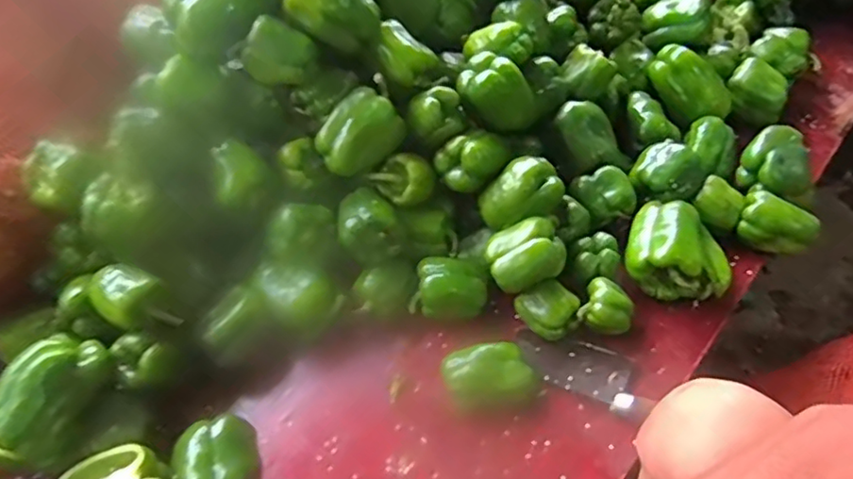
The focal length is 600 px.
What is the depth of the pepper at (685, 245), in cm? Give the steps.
Opposite edges: (624, 264), (730, 264)
True size ≈ 12.6 cm
Size in pixels = 730 - 624 = 106 px
Depth = focal length · true size / size in pixels = 600 · 12.6 / 106 = 71.3 cm
